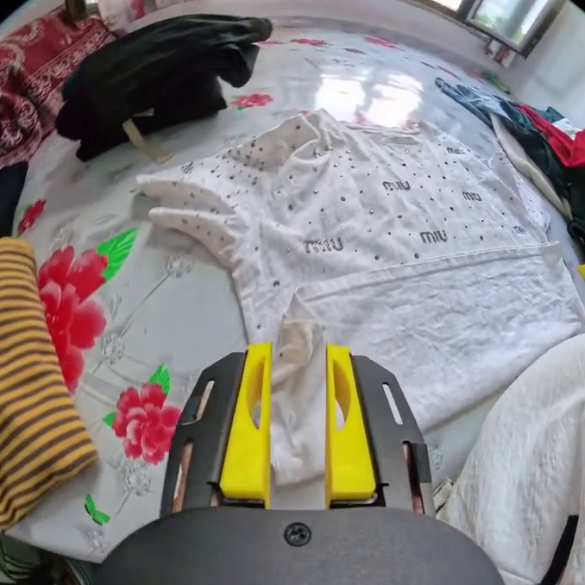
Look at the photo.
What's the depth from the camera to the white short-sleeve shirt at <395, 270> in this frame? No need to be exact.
37 cm
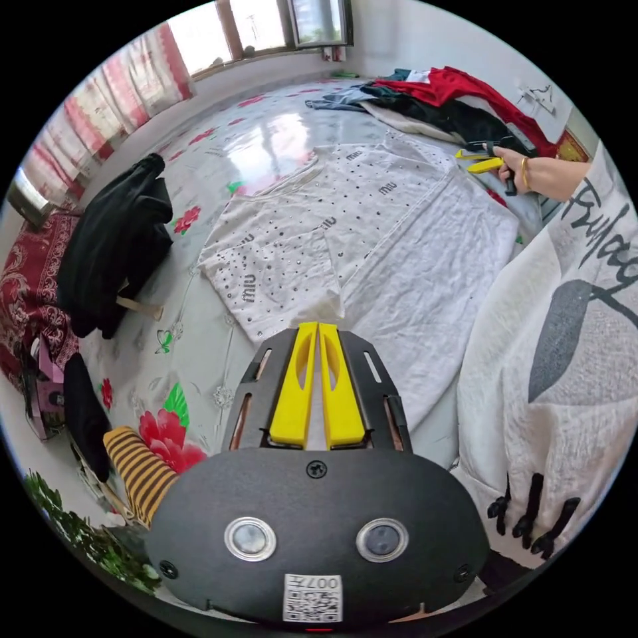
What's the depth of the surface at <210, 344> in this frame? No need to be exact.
35 cm
